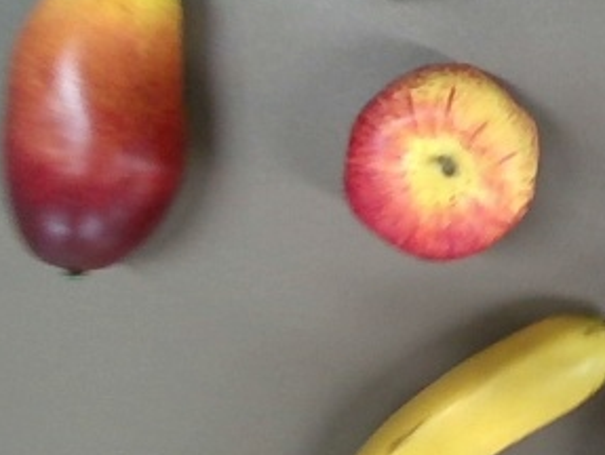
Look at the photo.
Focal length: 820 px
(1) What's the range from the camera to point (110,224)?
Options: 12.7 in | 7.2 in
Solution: 12.7 in
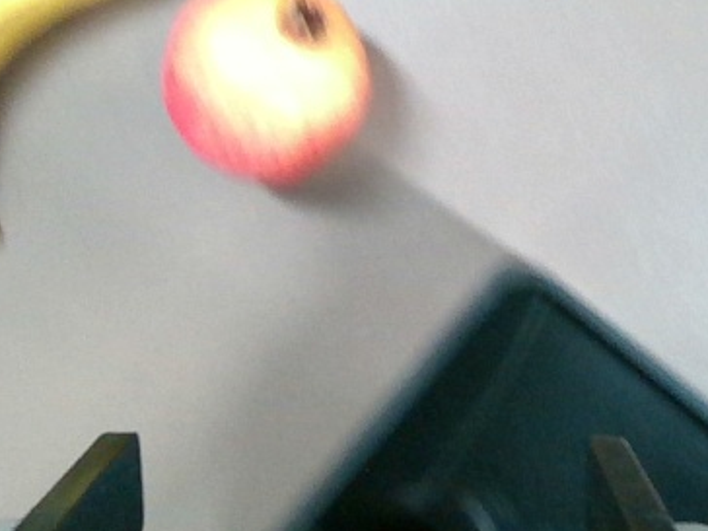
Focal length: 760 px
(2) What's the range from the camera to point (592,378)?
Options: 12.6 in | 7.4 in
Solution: 12.6 in
